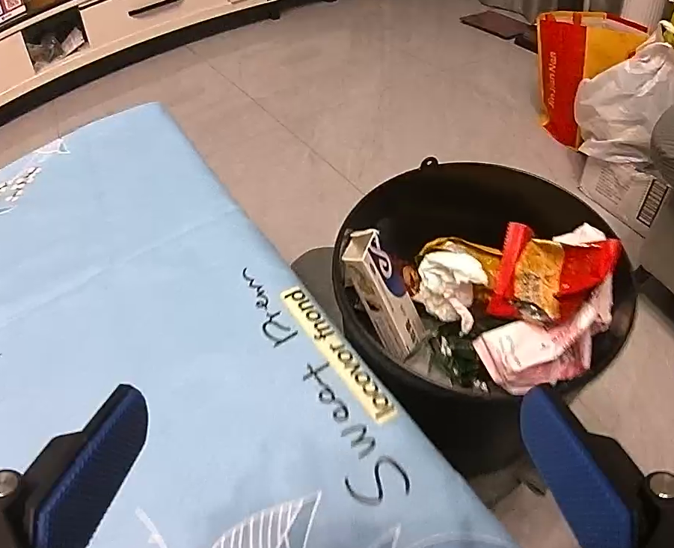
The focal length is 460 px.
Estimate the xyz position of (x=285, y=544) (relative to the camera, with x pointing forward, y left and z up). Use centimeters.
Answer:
(19.9, 2.5, -13.4)

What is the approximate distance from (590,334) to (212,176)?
1.088 feet

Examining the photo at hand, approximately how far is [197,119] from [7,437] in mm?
1181

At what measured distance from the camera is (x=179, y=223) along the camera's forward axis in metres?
0.347

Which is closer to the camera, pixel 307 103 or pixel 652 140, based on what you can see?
pixel 652 140

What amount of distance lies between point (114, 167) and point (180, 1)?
150.6cm

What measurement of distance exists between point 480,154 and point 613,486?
1.107m

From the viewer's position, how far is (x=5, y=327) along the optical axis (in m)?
0.285

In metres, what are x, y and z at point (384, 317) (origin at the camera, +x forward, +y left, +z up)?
(0.323, -0.034, -0.030)

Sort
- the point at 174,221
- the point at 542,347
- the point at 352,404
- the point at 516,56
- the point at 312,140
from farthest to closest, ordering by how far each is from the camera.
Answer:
the point at 516,56 > the point at 312,140 > the point at 174,221 > the point at 542,347 > the point at 352,404

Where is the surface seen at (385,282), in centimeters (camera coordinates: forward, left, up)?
(31.9, -3.4, -0.6)

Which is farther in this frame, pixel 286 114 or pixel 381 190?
pixel 286 114

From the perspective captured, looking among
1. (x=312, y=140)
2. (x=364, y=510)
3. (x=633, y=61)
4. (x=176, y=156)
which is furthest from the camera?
(x=312, y=140)

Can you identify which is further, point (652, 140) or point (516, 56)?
point (516, 56)

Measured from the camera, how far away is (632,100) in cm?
72.8

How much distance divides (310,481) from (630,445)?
25.18 inches

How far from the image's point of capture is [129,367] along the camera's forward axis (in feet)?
0.871

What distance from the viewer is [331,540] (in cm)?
20.0

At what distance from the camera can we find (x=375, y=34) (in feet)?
5.316

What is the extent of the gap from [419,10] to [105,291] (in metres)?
2.016

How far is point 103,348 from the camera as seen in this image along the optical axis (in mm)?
275

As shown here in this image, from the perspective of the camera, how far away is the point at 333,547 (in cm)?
19.7

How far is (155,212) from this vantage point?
14.05 inches
